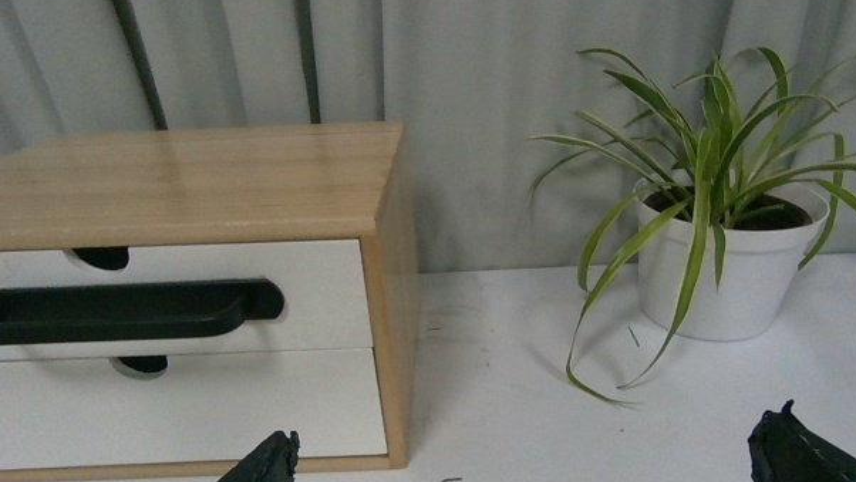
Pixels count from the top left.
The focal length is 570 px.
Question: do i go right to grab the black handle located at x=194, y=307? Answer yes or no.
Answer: No

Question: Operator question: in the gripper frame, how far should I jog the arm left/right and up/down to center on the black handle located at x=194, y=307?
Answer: Left: 16.8 centimeters, then down: 10.2 centimeters

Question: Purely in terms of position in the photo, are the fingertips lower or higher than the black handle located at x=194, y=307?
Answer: Lower

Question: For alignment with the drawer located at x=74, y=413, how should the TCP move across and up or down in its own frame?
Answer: Left: 28.7 centimeters, then down: 20.2 centimeters

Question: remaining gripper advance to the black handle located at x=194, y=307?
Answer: 22.0 centimeters

